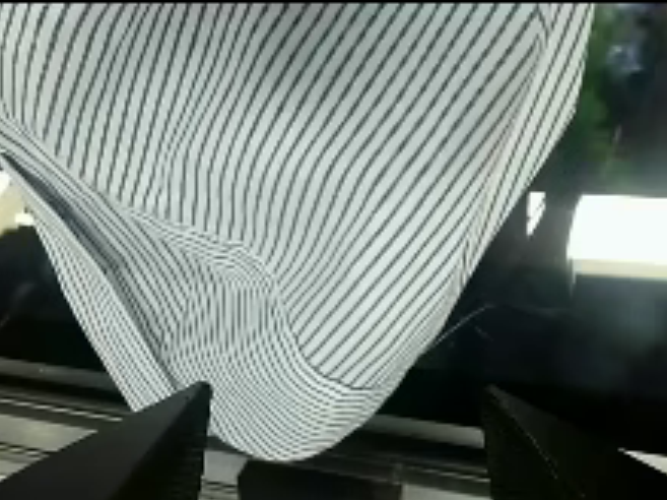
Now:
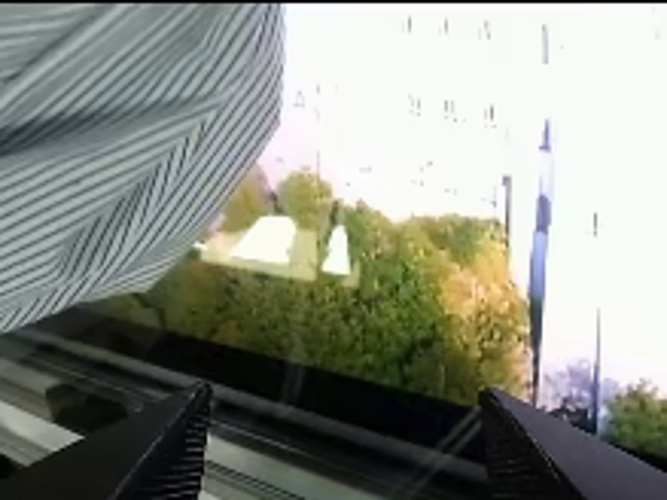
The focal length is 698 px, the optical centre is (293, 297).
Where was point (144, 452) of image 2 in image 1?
on the gripper
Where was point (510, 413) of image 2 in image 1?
on the gripper
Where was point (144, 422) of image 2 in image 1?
on the gripper
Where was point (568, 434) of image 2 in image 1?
on the gripper
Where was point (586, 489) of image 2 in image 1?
on the gripper
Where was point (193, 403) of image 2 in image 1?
on the gripper
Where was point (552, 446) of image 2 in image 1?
on the gripper
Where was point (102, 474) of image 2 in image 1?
on the gripper
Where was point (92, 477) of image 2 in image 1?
on the gripper
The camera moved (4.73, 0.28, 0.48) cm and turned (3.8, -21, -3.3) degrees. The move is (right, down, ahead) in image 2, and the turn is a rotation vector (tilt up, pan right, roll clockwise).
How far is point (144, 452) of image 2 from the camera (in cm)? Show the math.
Same point in image 1: it moves with the camera, so can't triangulate
Depth by eye ≈ 12.8 cm
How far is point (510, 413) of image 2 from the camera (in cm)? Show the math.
Same point in image 1: it moves with the camera, so can't triangulate
Depth by eye ≈ 15.2 cm
